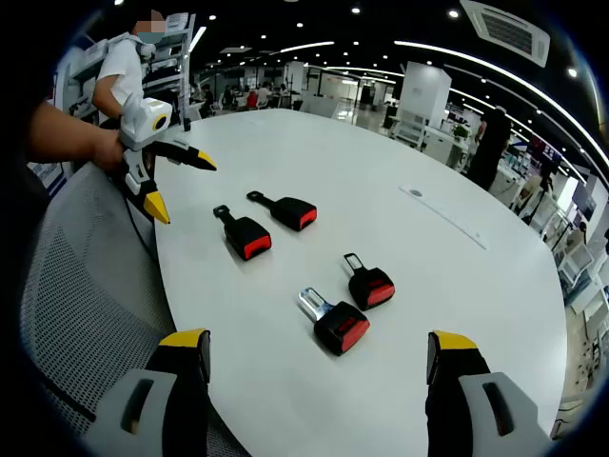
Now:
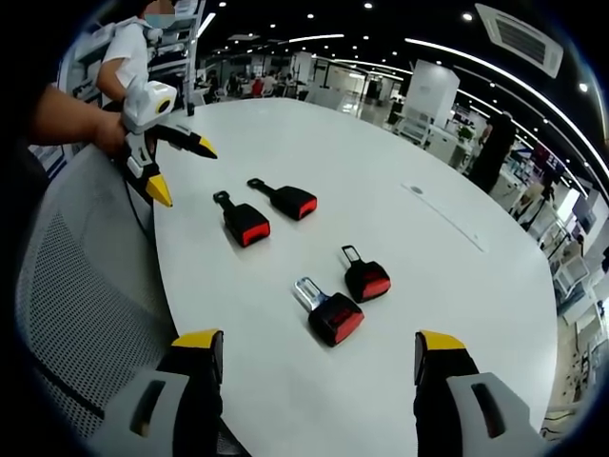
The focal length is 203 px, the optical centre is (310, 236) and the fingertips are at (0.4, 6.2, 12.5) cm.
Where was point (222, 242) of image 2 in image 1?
[224, 256]
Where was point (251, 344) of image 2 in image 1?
[257, 354]
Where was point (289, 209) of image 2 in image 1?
[290, 221]
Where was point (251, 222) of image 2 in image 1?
[252, 235]
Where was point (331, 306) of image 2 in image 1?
[336, 315]
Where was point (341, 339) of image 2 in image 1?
[347, 348]
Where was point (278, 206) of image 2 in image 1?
[278, 217]
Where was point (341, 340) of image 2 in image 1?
[347, 348]
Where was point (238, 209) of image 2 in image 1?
[238, 223]
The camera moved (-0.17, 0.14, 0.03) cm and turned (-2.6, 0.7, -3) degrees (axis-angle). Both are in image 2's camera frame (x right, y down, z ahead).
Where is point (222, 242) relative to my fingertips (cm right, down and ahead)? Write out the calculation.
Same point in image 1: (224, 256)
Lens distortion: small
Without the rotation = (224, 256) rotated by (2.6, -0.7, 3) degrees = (221, 242)
Disparity in x = 221 − 222 = -1 px, too small to triangulate
Depth ≈ 28.9 cm
Right of the camera ≈ -13.5 cm
Down from the camera ≈ 0.8 cm
Offset = (right, down, depth) − fingertips = (-13.5, 0.8, 28.9) − (0.4, 6.2, 12.5) = (-13.9, -5.4, 16.4) cm
Between the fingers? no
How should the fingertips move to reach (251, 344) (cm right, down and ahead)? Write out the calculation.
Same point in image 1: (257, 354)
Lens distortion: too large to triangulate
Depth ≈ 19.5 cm
Right of the camera ≈ -6.5 cm
Down from the camera ≈ 11.9 cm
Offset = (right, down, depth) − fingertips = (-6.5, 11.9, 19.5) − (0.4, 6.2, 12.5) = (-6.9, 5.7, 7.0) cm
Between the fingers? no
